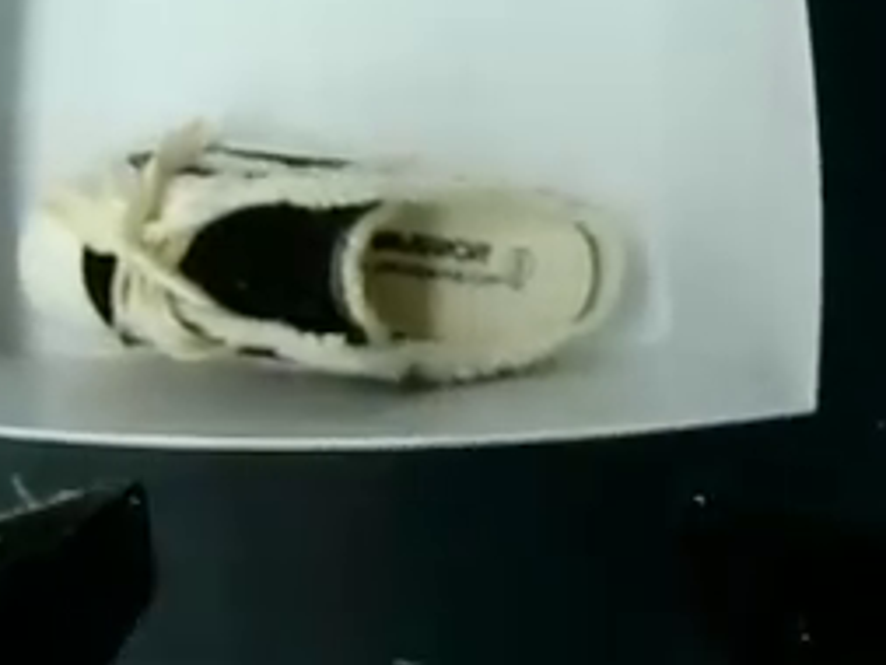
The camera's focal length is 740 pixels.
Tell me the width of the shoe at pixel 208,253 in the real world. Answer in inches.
2.9 inches
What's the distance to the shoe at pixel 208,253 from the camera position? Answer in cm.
28.1 centimetres
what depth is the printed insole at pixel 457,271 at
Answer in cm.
31.9 centimetres
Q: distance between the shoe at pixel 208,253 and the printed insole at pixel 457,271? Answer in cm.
10.6 centimetres
